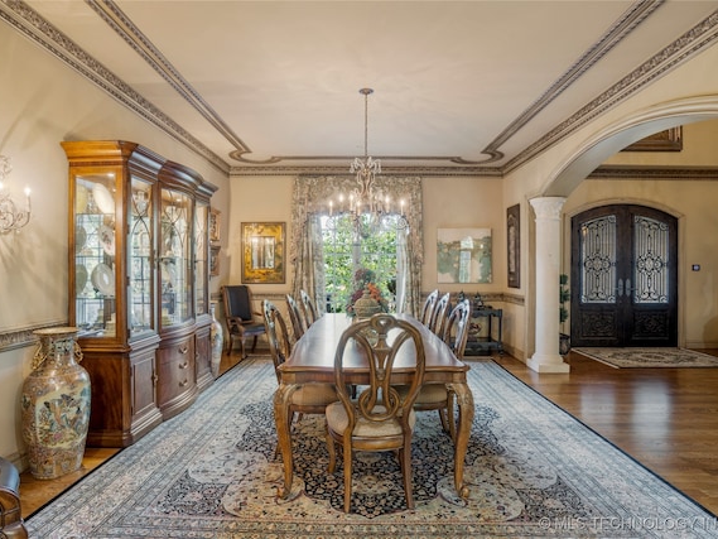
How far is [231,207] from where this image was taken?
6986mm

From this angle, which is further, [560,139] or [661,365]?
[661,365]

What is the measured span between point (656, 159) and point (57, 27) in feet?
25.6

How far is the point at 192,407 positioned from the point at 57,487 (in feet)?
5.09

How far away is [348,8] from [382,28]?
0.32m

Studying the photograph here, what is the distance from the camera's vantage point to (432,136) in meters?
5.36

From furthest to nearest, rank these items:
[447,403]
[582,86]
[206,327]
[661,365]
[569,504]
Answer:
[661,365] > [206,327] > [582,86] > [447,403] > [569,504]

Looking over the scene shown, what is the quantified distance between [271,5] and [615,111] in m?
3.08

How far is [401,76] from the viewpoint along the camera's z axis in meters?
3.64

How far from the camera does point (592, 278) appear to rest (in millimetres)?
7344

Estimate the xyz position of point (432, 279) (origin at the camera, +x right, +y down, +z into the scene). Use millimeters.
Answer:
(1168, 160, 6939)

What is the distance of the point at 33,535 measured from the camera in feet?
6.97

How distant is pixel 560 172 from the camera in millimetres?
4913

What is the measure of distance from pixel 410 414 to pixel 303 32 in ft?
8.46

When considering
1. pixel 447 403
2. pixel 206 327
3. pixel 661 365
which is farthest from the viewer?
pixel 661 365

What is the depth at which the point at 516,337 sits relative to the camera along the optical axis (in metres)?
6.42

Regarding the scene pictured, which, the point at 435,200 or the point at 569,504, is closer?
the point at 569,504

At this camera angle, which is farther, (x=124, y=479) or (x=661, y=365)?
(x=661, y=365)

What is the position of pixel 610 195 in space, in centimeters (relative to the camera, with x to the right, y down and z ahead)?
(416, -124, 717)

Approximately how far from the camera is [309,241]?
6.85 m

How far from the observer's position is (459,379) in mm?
2405

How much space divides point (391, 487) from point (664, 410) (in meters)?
2.97

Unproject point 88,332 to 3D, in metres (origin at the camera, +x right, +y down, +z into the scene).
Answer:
(-2.00, 0.47, 3.26)
